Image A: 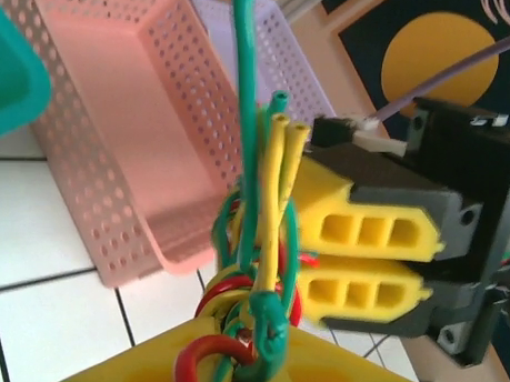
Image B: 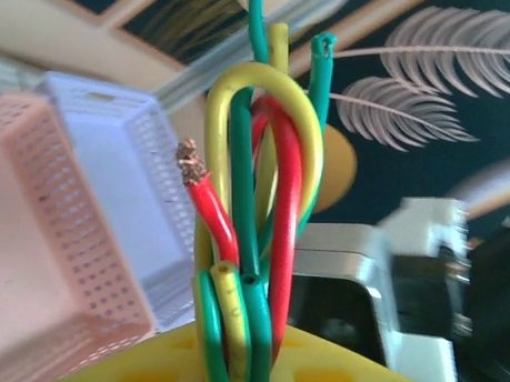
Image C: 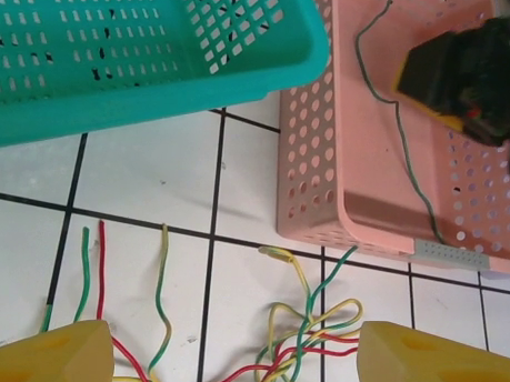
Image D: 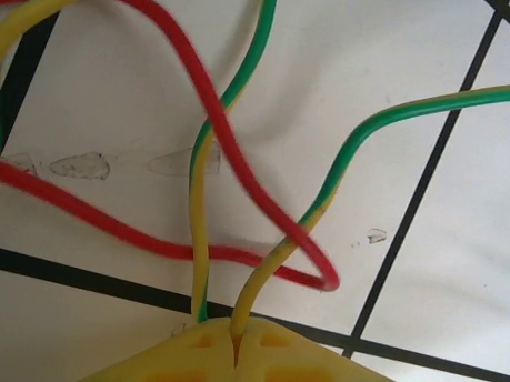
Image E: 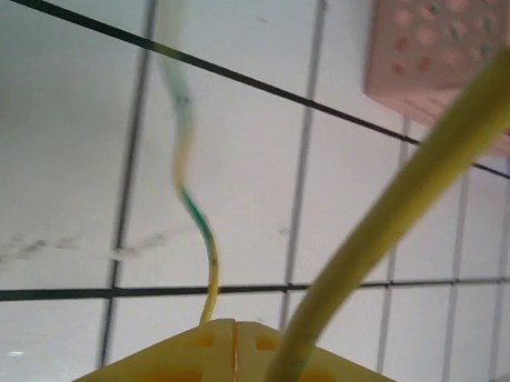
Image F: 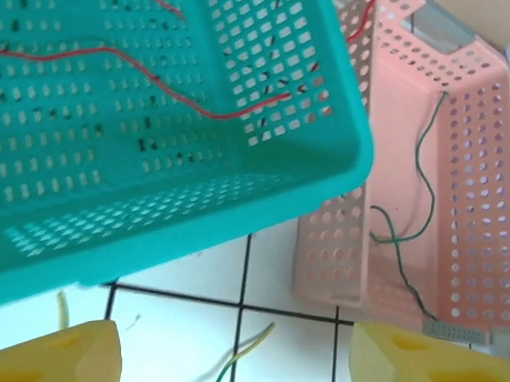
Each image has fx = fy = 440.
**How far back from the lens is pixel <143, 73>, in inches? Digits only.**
12.4

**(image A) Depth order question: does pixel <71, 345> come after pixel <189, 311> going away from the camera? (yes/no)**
no

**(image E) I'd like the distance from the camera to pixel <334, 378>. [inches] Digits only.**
2.7

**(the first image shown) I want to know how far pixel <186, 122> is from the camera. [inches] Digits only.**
20.2

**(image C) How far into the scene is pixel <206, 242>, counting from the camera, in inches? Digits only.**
12.2

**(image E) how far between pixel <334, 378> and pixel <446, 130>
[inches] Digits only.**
1.8

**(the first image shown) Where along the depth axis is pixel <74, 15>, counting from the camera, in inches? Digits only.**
17.1

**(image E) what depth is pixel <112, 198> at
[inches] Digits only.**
6.6

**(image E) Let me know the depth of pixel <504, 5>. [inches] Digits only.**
8.2

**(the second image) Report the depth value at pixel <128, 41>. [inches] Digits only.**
27.3

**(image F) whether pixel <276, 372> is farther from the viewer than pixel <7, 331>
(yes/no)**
yes

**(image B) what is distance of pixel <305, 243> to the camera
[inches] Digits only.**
4.8

